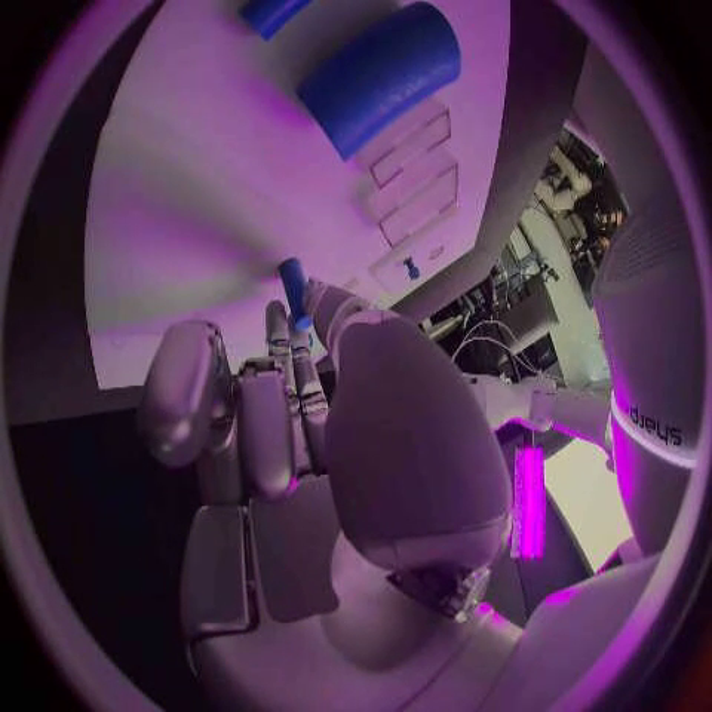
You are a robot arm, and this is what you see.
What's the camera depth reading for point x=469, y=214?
around 0.198 meters
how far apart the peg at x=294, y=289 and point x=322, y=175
around 0.059 meters
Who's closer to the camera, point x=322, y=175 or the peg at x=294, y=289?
point x=322, y=175
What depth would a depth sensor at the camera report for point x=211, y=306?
around 0.126 meters
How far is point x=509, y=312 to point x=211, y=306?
around 1.782 meters
